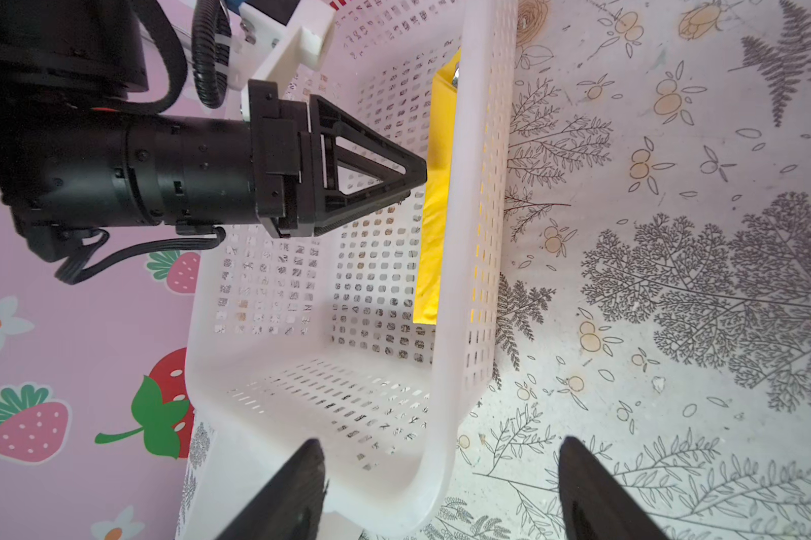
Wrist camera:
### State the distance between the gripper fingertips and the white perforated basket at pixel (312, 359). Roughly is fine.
Approx. 25 cm.

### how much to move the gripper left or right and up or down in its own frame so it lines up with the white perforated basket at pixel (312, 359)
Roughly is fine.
Left 12 cm / down 13 cm.

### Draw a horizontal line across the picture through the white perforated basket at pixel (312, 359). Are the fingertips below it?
Yes.

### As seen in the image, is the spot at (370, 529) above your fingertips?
No.

